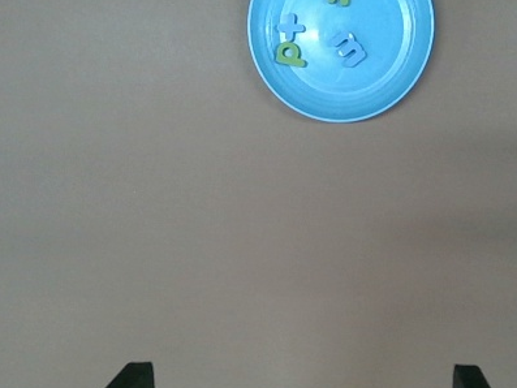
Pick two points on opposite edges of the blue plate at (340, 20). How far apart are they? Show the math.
Actual size: about 19.9 cm
Opposite edges: (248, 24), (433, 24)
Size in the image = 433 - 248 = 185 px
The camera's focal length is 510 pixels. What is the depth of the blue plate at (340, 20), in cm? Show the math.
Distance = focal length * actual size / size in the image = 510 * 19.9 / 185 = 54.9 cm
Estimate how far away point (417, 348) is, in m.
0.644
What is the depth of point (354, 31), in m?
0.557
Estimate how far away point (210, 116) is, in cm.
59.1
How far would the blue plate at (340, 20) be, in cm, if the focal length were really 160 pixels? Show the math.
Distance = focal length * actual size / size in the image = 160 * 19.9 / 185 = 17.2 cm
